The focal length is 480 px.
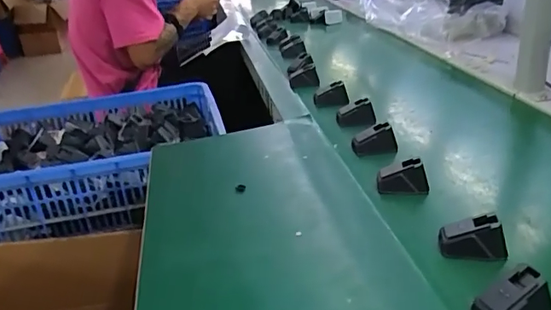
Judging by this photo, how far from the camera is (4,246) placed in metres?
0.911

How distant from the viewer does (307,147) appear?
31.10 inches

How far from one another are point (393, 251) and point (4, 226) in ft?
2.556

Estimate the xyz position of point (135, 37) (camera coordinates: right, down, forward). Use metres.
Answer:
(-0.411, -0.343, 1.415)

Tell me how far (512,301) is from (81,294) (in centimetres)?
78.8

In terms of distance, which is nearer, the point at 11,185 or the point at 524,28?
the point at 11,185

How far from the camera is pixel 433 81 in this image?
1.212 metres

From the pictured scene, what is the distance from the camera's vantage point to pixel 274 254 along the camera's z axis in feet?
1.837

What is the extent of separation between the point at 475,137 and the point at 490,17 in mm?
509

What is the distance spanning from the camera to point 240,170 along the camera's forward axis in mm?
733

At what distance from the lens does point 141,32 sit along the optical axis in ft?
4.635

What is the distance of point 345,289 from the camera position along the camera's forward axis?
0.488 meters

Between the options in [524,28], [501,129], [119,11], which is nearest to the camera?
[501,129]

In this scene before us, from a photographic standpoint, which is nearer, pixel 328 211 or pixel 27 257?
pixel 328 211

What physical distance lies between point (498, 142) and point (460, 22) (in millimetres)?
510

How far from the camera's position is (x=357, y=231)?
1.853 feet

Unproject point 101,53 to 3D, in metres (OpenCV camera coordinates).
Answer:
(-0.536, -0.313, 1.486)

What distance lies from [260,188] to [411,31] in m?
0.846

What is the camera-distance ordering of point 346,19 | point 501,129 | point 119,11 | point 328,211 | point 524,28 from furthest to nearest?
point 346,19 → point 119,11 → point 524,28 → point 501,129 → point 328,211

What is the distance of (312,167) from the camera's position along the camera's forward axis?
738mm

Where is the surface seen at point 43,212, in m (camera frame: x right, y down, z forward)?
(-0.457, 0.113, 0.950)

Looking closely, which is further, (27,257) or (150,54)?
(150,54)

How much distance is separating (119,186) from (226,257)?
0.476 m
